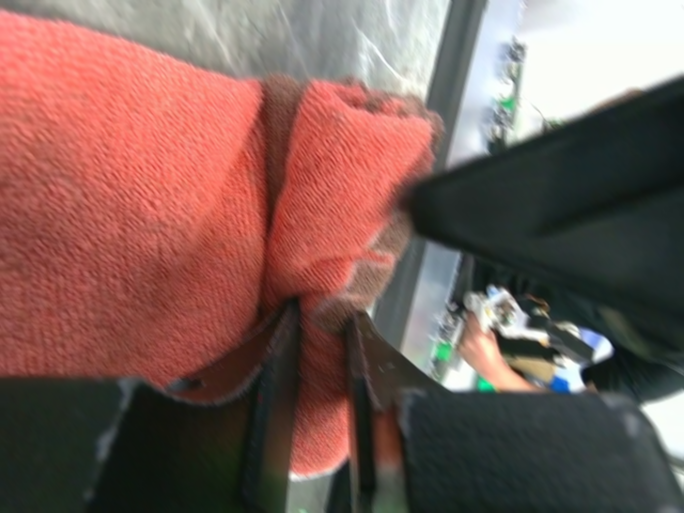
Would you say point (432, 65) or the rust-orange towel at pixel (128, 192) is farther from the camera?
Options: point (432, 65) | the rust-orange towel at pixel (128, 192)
point (432, 65)
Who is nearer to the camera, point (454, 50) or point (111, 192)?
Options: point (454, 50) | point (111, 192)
point (111, 192)
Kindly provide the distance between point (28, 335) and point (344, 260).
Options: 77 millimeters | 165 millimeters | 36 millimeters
77 millimeters
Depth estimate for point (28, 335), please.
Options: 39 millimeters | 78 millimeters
78 millimeters
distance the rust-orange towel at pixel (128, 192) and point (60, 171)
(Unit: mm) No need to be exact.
13 millimeters
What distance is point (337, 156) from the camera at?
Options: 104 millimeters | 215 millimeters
104 millimeters
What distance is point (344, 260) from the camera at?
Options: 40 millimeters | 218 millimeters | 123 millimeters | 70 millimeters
123 millimeters
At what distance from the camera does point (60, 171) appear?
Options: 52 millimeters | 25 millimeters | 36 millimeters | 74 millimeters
74 millimeters
